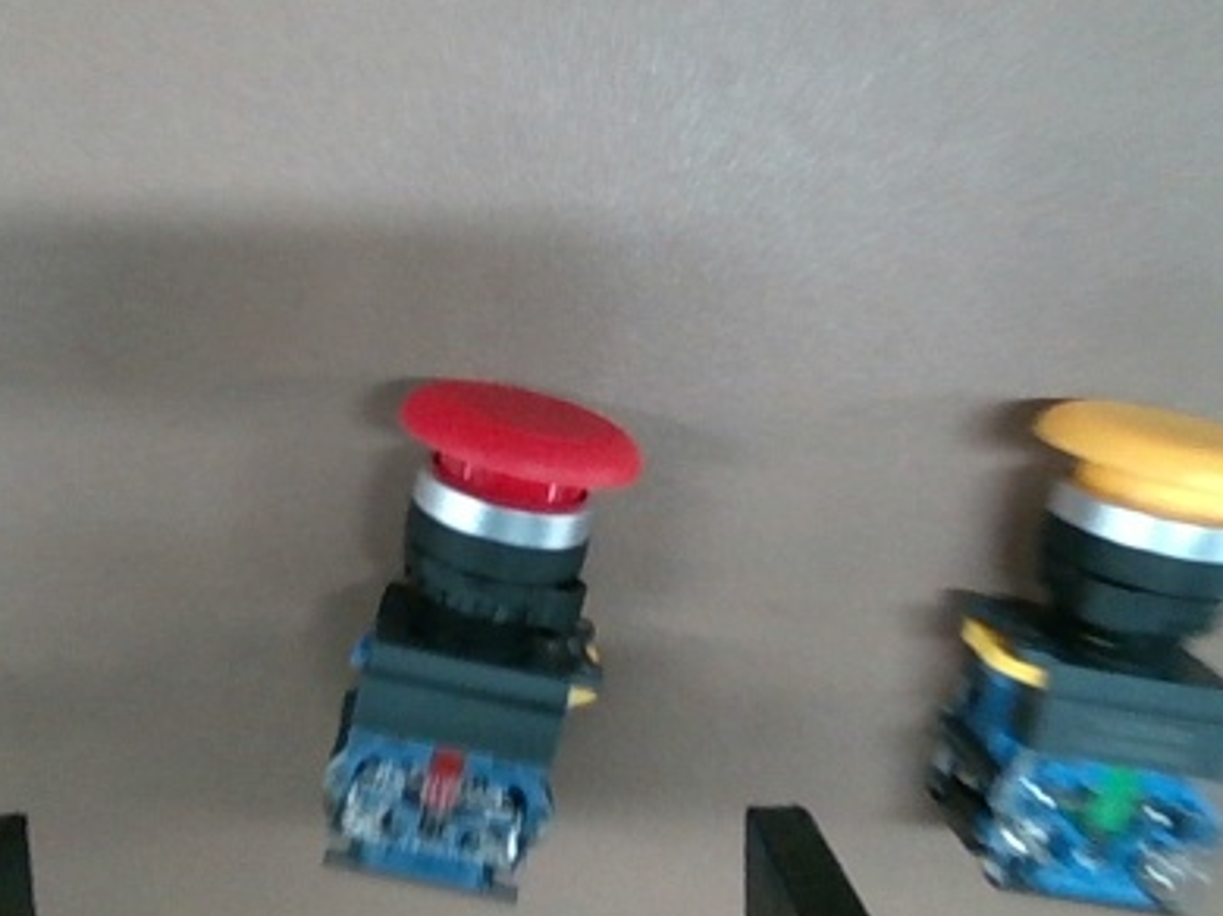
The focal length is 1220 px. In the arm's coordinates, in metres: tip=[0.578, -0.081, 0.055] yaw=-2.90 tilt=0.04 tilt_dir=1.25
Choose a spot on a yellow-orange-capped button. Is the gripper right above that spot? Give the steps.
Yellow-orange-capped button: at (1161, 462)
Going straight down, the gripper lands at: (400, 749)
Gap right in the image ≈ 0.116 m
Gap up in the image ≈ 0.044 m
Image right, in the arm's axes = (cos(yaw), sin(yaw)) = (cos(-2.90), sin(-2.90)) = (-0.971, -0.239)
Image up, in the arm's axes = (-sin(yaw), cos(yaw)) = (0.239, -0.971)
Move = gap right × image right + gap up × image up = 0.116 × (-0.971, -0.239) + 0.044 × (0.239, -0.971) = (-0.102, -0.070) m
Target = tip + move = (0.578, -0.081) + (-0.102, -0.070) = (0.476, -0.151) m
Distance to move = √((-0.102)² + (-0.070)²) = 0.124 m
Lined up (within 0.02 m)? 0.124 ≥ 0.02, so no
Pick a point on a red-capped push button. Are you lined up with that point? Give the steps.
Red-capped push button: at (512, 447)
Going straight down, the gripper lands at: (400, 749)
Gap right in the image ≈ 0.018 m
Gap up in the image ≈ 0.048 m
Image right, in the arm's axes = (cos(yaw), sin(yaw)) = (cos(-2.90), sin(-2.90)) = (-0.971, -0.239)
Image up, in the arm's axes = (-sin(yaw), cos(yaw)) = (0.239, -0.971)
Move = gap right × image right + gap up × image up = 0.018 × (-0.971, -0.239) + 0.048 × (0.239, -0.971) = (-0.006, -0.051) m
Target = tip + move = (0.578, -0.081) + (-0.006, -0.051) = (0.572, -0.132) m
Distance to move = √((-0.006)² + (-0.051)²) = 0.051 m
Lined up (within 0.02 m)? 0.051 ≥ 0.02, so no
